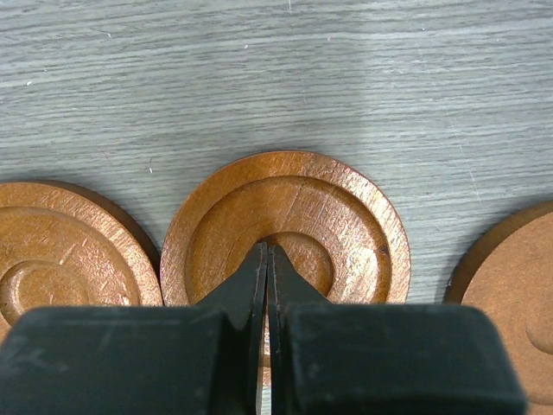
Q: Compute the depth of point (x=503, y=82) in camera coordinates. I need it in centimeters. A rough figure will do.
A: ~14 centimetres
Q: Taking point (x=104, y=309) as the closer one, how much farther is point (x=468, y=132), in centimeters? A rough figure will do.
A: ~11 centimetres
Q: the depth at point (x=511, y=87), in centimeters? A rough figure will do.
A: ~14 centimetres
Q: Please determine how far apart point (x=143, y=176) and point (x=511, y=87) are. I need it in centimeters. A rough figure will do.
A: ~16 centimetres
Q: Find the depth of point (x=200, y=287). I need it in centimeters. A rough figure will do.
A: ~15 centimetres
